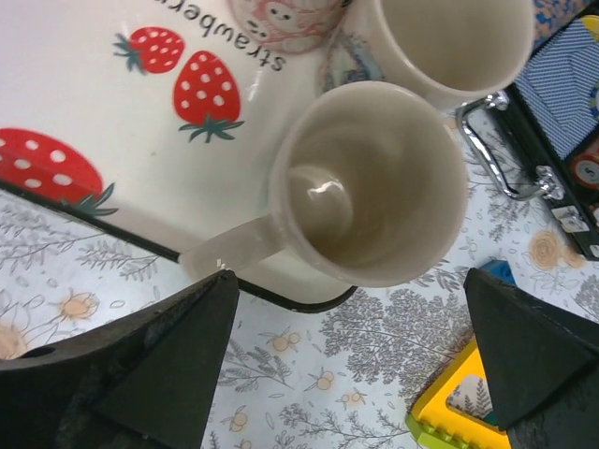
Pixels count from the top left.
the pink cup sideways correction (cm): left 4.2
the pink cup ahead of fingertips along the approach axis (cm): 18.5
